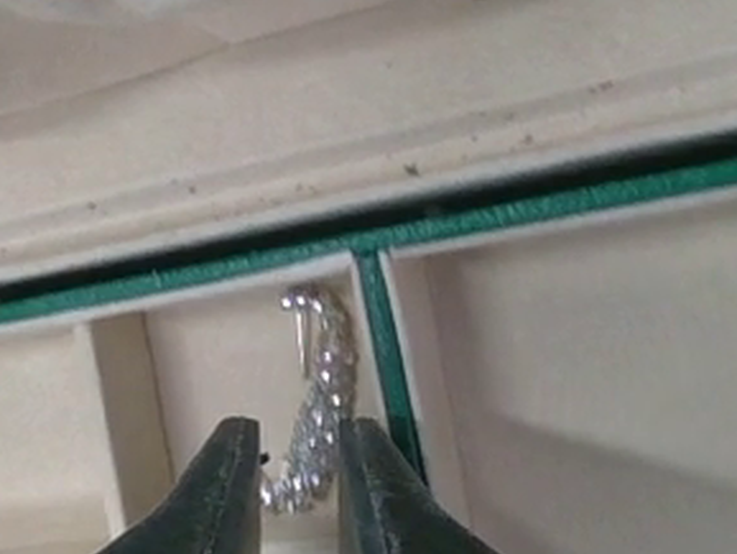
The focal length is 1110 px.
Query: How far away does the spot at (x=263, y=39) sit from the point where this was shot?
Result: about 15.2 centimetres
Query: Distance of the spot at (x=177, y=116) from the lens?
Result: about 15.8 centimetres
Query: Taking 30 centimetres as the threshold, is the spot at (x=445, y=330) beyond it from the camera?
Result: no
